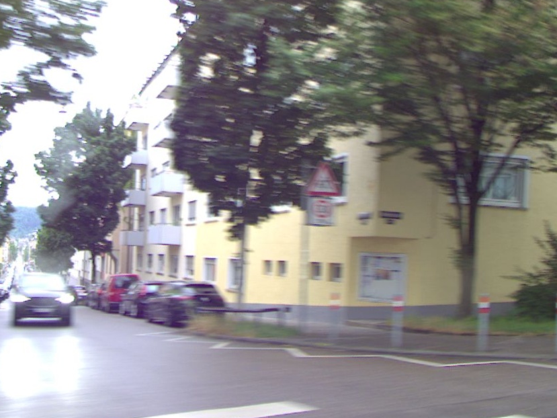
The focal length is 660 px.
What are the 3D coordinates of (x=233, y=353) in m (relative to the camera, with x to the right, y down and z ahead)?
(-0.72, 2.21, 10.52)

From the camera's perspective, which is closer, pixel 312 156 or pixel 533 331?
pixel 533 331

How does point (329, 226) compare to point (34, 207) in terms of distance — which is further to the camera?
point (34, 207)

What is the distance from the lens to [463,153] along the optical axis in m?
15.7

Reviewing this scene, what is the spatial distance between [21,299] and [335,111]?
11.8 m

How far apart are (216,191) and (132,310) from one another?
9.80 m

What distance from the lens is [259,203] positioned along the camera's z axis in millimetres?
17392

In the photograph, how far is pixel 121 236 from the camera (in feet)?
161

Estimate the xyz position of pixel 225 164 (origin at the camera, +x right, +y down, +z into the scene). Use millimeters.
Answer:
(-1267, -991, 15585)

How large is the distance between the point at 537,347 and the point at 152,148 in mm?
37096

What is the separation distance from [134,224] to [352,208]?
1387 inches

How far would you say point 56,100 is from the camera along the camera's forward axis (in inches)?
500

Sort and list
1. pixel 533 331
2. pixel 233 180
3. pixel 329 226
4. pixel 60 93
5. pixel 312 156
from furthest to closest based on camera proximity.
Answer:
pixel 329 226 > pixel 312 156 > pixel 233 180 > pixel 533 331 > pixel 60 93

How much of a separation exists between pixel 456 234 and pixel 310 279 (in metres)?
5.50

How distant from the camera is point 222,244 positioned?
95.4 ft

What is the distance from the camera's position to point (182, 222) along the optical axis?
122ft

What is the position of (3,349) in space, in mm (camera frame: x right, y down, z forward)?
(-4582, 2250, 10373)

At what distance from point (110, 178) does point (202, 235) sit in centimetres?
1399

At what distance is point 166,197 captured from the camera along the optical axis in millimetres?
41098

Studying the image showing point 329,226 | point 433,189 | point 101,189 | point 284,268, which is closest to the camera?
point 433,189

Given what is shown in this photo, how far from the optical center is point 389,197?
17987 mm

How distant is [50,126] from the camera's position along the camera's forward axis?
146 feet
